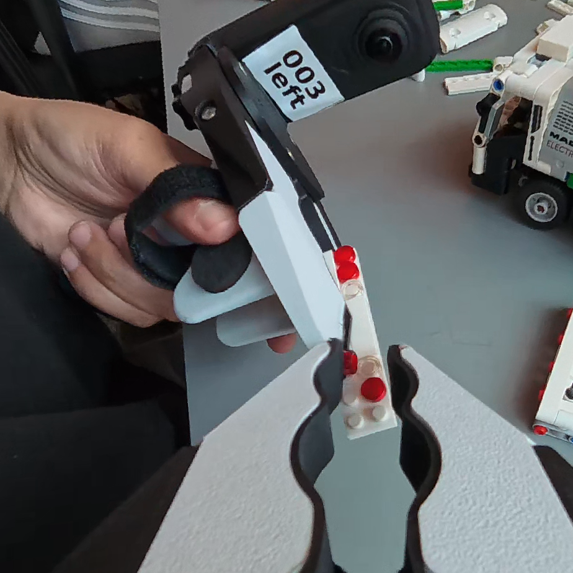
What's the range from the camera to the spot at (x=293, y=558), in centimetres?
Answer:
about 6.7 cm
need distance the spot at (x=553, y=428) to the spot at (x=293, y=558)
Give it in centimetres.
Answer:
about 17.1 cm
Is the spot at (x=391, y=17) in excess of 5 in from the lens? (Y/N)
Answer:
Y
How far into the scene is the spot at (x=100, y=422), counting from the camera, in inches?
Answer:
about 8.8 in
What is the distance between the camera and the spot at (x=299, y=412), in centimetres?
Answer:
about 10.1 cm
